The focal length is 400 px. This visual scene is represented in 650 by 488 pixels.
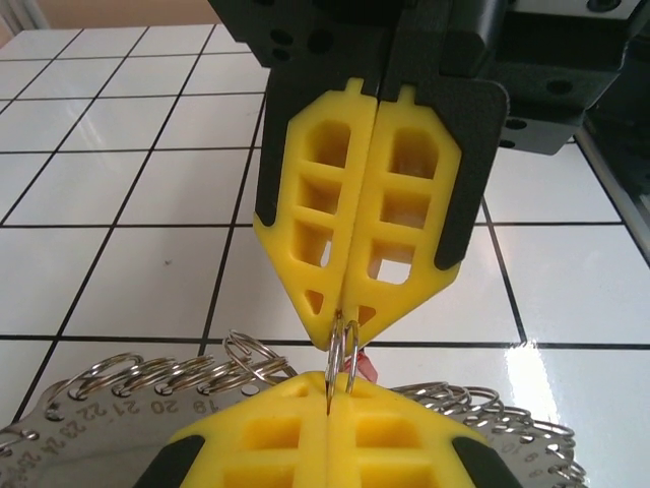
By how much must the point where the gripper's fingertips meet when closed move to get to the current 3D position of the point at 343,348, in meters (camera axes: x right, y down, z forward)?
(0.004, -0.010, 0.003)

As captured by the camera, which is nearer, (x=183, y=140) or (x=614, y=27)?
(x=614, y=27)

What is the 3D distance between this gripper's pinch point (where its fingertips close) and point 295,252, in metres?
0.04

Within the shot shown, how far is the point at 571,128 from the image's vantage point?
11.6 cm

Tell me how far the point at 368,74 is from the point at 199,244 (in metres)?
0.25

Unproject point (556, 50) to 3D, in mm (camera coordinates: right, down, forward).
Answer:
(58, -49, 99)

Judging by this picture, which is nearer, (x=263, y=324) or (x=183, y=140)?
(x=263, y=324)

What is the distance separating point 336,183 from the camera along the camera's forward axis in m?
0.09

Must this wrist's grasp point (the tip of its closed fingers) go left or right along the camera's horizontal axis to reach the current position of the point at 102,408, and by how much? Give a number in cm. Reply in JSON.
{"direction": "left", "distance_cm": 5.6}

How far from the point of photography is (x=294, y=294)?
0.10 meters

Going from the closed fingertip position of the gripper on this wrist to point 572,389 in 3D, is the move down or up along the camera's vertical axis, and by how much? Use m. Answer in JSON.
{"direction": "down", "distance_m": 0.047}

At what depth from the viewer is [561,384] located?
0.746ft

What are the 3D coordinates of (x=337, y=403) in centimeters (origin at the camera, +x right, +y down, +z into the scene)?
(0.3, 3.0, 7.5)

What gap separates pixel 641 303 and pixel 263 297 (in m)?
0.25

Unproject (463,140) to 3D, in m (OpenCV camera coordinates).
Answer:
(0.030, -0.022, 0.084)

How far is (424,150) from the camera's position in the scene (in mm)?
93

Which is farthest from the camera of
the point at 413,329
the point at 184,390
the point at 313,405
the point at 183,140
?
the point at 183,140

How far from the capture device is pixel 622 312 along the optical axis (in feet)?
0.83

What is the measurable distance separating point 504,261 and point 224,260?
0.20m

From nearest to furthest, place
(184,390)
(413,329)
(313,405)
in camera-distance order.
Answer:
(313,405) → (184,390) → (413,329)

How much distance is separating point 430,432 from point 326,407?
0.062 feet

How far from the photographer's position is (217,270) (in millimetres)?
293

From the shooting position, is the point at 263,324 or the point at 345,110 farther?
the point at 263,324

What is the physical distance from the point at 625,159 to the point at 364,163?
35.1cm

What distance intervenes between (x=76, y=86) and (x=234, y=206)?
1.020 feet

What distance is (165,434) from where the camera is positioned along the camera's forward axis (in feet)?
0.34

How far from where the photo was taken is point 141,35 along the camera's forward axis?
56.6 centimetres
